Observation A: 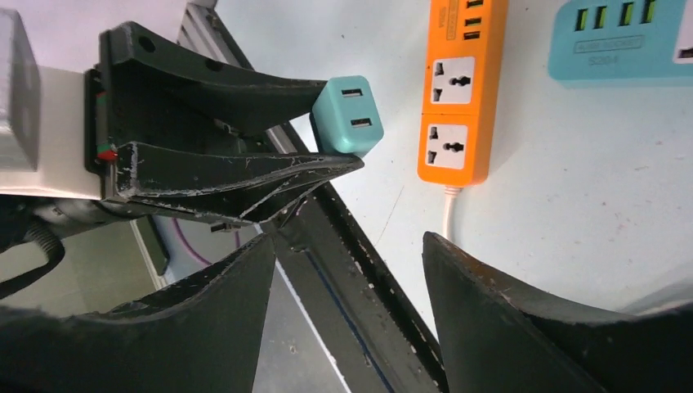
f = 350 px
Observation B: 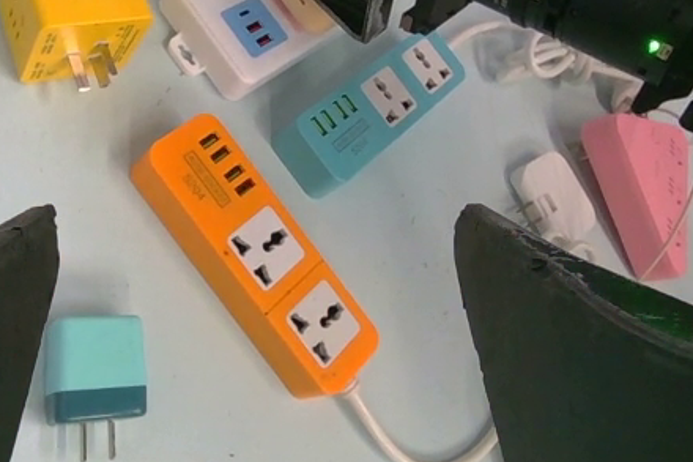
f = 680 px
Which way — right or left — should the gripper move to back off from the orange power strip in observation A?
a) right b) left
b
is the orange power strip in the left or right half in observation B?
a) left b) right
a
